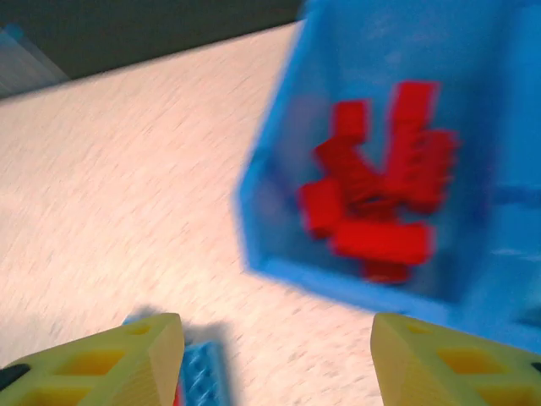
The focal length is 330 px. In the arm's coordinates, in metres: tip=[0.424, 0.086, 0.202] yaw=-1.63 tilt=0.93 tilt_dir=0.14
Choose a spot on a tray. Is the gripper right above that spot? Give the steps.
Tray: pixel (274, 152)
Going straight down, the gripper lands at: (338, 351)
Gap right in the picture ~ -0.023 m
Gap up in the picture ~ 0.121 m
Picture right, in the arm's axes = (cos(yaw), sin(yaw)) = (cos(-1.63), sin(-1.63)) = (-0.059, -0.998)
Picture up, in the arm's axes = (-sin(yaw), cos(yaw)) = (0.998, -0.059)
Move = gap right * picture right + gap up * picture up = -0.023 * (-0.059, -0.998) + 0.121 * (0.998, -0.059) = (0.122, 0.016) m
Goal = tip + move = (0.424, 0.086) + (0.122, 0.016) = (0.546, 0.102) m
Length of the move = sqrt(0.122**2 + 0.016**2) = 0.123 m
Lined up (within 0.02 m)? 0.123 >= 0.02, so no
